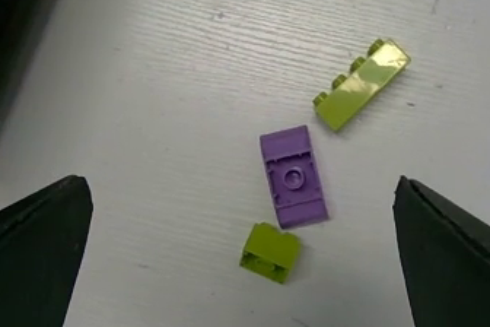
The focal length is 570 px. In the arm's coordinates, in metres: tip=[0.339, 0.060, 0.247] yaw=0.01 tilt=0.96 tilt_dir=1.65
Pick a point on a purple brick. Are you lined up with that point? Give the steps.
Purple brick: pixel (295, 175)
Going straight down, the gripper lands at: (290, 175)
Gap right in the image: about 0.003 m
Gap up in the image: about 0.000 m
Image right, in the arm's axes = (cos(yaw), sin(yaw)) = (cos(0.01), sin(0.01)) = (1.000, 0.010)
Image up, in the arm's axes = (-sin(yaw), cos(yaw)) = (-0.010, 1.000)
Move = gap right * image right + gap up * image up = 0.003 * (1.000, 0.010) + 0.000 * (-0.010, 1.000) = (0.003, 0.000) m
Goal = tip + move = (0.339, 0.060) + (0.003, 0.000) = (0.342, 0.060) m
Length of the move = sqrt(0.003^2 + 0.000^2) = 0.003 m
Lined up (within 0.02 m)? 0.003 < 0.02, so yes
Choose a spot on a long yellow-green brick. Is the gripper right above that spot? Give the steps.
Long yellow-green brick: pixel (360, 83)
Going straight down, the gripper lands at: (290, 175)
Gap right in the image: about 0.044 m
Gap up in the image: about 0.057 m
Image right, in the arm's axes = (cos(yaw), sin(yaw)) = (cos(0.01), sin(0.01)) = (1.000, 0.010)
Image up, in the arm's axes = (-sin(yaw), cos(yaw)) = (-0.010, 1.000)
Move = gap right * image right + gap up * image up = 0.044 * (1.000, 0.010) + 0.057 * (-0.010, 1.000) = (0.043, 0.057) m
Goal = tip + move = (0.339, 0.060) + (0.043, 0.057) = (0.382, 0.117) m
Length of the move = sqrt(0.043^2 + 0.057^2) = 0.071 m
Lined up (within 0.02 m)? 0.071 >= 0.02, so no
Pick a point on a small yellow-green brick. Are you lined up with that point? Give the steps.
Small yellow-green brick: pixel (269, 251)
Going straight down, the gripper lands at: (290, 175)
Gap right in the image: about -0.012 m
Gap up in the image: about -0.046 m
Image right, in the arm's axes = (cos(yaw), sin(yaw)) = (cos(0.01), sin(0.01)) = (1.000, 0.010)
Image up, in the arm's axes = (-sin(yaw), cos(yaw)) = (-0.010, 1.000)
Move = gap right * image right + gap up * image up = -0.012 * (1.000, 0.010) + (-0.046) * (-0.010, 1.000) = (-0.012, -0.046) m
Goal = tip + move = (0.339, 0.060) + (-0.012, -0.046) = (0.327, 0.014) m
Length of the move = sqrt((-0.012)^2 + (-0.046)^2) = 0.048 m
Lined up (within 0.02 m)? 0.048 >= 0.02, so no
